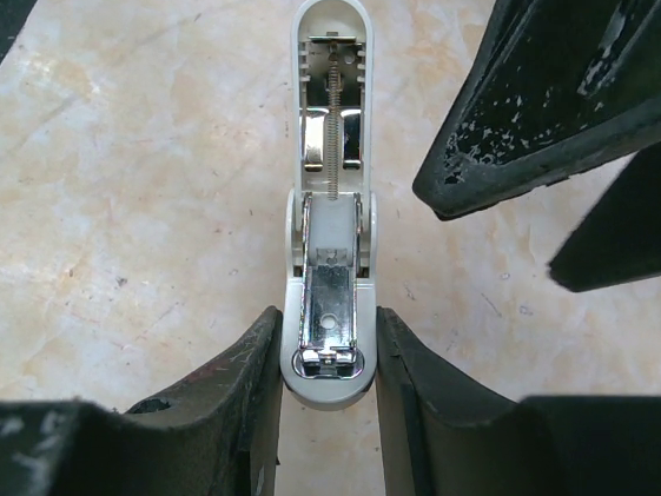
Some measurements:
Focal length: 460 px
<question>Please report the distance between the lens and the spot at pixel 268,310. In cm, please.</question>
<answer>14 centimetres</answer>
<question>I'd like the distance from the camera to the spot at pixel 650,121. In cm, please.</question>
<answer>7 centimetres</answer>
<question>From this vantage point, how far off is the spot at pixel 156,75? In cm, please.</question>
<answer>24 centimetres</answer>
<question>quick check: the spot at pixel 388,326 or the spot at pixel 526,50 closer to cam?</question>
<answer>the spot at pixel 526,50</answer>
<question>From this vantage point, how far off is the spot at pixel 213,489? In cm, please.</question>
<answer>6 centimetres</answer>
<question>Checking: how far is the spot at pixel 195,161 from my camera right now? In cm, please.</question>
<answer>24 centimetres</answer>
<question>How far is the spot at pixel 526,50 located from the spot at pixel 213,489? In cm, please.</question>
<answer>9 centimetres</answer>
